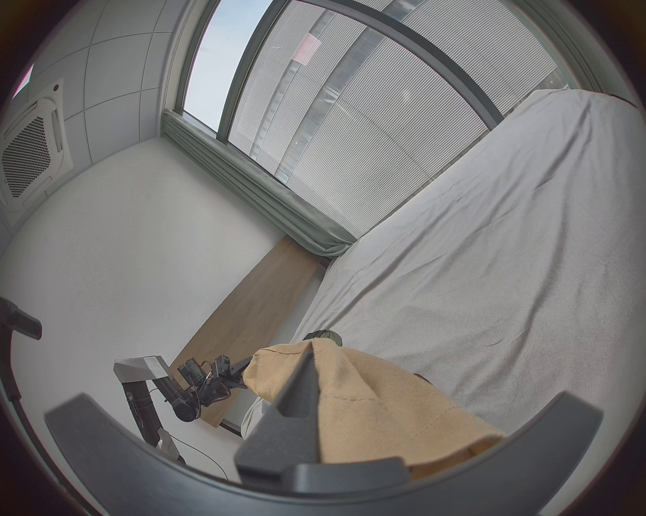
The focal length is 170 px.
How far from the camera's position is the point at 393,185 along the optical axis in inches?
44.51

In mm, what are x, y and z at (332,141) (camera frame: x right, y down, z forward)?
(73, -835, 1101)

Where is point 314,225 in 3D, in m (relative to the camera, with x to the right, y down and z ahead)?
(-0.070, -0.262, 1.398)

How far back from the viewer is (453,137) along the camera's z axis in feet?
2.548

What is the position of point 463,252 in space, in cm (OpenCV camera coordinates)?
(37.1, -1.5, 38.3)

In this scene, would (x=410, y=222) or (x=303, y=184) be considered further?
(x=303, y=184)

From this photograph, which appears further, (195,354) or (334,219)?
(334,219)

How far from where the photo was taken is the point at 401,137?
92.1cm

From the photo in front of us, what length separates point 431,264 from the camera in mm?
470

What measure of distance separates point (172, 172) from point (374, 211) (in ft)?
6.189

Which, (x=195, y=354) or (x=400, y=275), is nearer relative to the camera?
(x=400, y=275)

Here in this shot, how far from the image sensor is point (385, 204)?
1.232 metres

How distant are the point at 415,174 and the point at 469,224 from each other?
78.8 cm

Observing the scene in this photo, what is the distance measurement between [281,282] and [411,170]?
3.972 ft

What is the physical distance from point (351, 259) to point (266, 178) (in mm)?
933

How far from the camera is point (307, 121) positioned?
3.506 feet

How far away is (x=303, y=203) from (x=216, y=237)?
740mm

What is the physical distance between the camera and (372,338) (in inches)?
18.70

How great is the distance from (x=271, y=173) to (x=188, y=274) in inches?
42.01

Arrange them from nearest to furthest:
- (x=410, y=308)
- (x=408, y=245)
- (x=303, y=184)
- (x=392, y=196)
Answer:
(x=410, y=308) → (x=408, y=245) → (x=392, y=196) → (x=303, y=184)

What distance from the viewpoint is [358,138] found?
1030 millimetres

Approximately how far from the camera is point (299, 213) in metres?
1.371

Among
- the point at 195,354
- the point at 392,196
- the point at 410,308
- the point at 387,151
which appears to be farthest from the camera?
the point at 392,196
